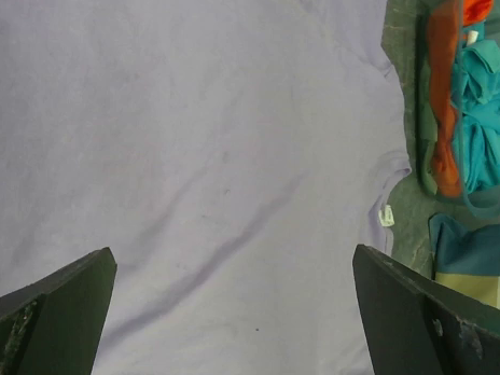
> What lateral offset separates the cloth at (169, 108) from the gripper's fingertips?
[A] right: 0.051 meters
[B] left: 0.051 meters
B
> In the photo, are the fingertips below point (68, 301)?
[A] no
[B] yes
A
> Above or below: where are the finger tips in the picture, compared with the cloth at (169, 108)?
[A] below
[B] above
A
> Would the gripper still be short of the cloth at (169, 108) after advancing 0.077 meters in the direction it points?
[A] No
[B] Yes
B
